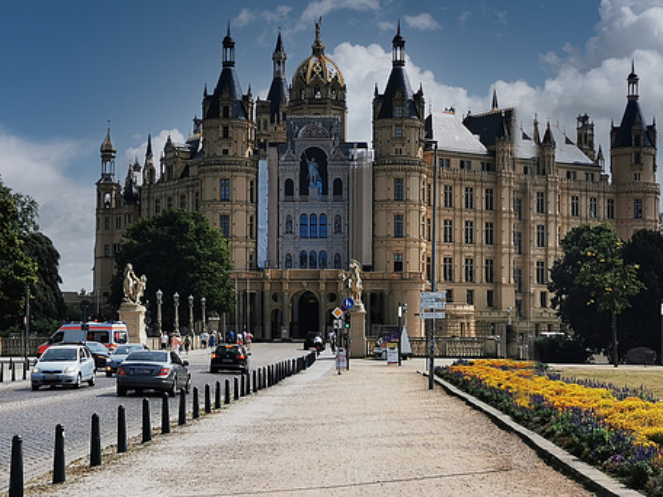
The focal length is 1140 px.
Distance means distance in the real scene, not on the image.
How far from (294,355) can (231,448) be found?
55219mm

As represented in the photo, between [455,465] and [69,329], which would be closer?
[455,465]

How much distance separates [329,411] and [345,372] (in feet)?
76.6

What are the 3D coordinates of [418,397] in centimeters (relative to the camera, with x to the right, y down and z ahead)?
(228, 393, 3016)

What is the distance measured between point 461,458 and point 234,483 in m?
3.72

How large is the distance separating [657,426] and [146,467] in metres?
6.65

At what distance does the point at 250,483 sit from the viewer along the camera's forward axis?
44.2ft

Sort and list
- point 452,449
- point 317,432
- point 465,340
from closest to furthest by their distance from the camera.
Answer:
point 452,449 < point 317,432 < point 465,340

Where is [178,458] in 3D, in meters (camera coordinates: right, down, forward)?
(-2.18, 2.98, 16.12)

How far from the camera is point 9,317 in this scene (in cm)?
6390

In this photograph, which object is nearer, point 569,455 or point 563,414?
point 569,455

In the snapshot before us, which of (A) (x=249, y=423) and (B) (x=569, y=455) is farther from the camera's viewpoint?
(A) (x=249, y=423)

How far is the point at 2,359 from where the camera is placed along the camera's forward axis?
193 ft

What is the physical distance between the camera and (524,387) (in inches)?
995

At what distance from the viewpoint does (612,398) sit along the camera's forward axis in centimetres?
1996

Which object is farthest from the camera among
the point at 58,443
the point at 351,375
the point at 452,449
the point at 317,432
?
the point at 351,375

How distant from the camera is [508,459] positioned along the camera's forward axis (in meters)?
15.5

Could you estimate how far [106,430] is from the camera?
21.1m

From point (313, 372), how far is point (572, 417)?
32.9 metres

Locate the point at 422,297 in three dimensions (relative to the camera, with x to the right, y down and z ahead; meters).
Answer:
(2.77, 1.49, 34.91)

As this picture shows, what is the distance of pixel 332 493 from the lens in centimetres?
1257

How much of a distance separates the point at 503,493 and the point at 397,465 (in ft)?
9.32

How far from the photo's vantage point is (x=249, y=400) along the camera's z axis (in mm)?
30305
